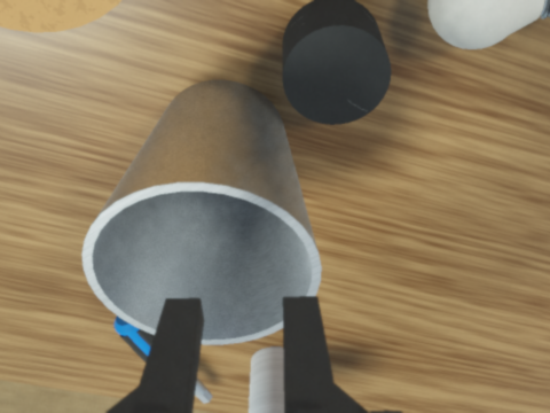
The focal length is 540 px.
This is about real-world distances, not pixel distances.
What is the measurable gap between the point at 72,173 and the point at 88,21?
8.0 cm

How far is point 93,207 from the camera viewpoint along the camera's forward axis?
10.68 inches

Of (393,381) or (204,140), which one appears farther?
(393,381)

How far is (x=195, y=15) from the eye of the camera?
20.8cm

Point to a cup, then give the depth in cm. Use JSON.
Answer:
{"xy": [207, 226], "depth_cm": 23.8}

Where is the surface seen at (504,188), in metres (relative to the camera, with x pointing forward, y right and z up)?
(0.262, 0.112, 0.009)

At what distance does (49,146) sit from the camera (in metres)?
0.25

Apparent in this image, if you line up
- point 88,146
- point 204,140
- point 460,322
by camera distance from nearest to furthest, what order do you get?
1. point 204,140
2. point 88,146
3. point 460,322

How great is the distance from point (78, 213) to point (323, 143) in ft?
0.42

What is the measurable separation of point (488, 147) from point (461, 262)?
0.08 metres

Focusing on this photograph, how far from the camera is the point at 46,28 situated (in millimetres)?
207

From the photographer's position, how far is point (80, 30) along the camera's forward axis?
21.2 cm

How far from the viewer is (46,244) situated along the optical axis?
289 mm

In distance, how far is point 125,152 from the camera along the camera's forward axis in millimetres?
249

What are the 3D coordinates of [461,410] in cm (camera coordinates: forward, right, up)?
(39.9, 13.9, -15.1)

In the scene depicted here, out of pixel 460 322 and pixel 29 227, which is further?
pixel 460 322

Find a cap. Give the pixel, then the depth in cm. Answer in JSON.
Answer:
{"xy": [335, 62], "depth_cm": 19.0}

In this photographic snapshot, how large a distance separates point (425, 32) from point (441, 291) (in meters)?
0.16

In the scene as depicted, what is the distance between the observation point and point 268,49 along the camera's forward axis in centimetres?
21.6
